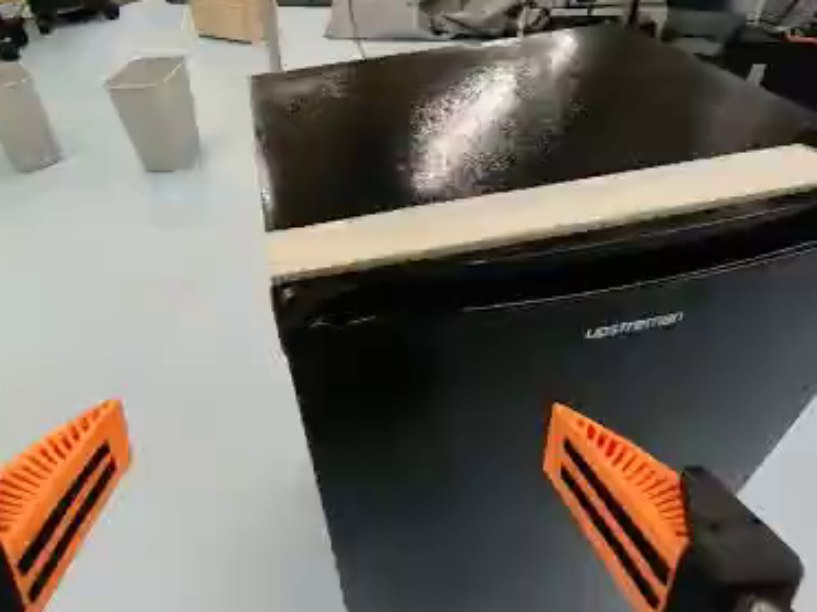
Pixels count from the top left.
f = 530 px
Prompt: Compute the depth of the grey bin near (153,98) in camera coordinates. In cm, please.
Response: Approximately 197.7 centimetres.

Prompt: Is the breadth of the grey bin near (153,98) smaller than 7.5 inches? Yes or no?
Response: No.

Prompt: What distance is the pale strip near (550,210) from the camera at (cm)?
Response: Depth: 35.6 centimetres.

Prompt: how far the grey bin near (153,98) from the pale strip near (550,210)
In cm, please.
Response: It's about 196.1 centimetres.

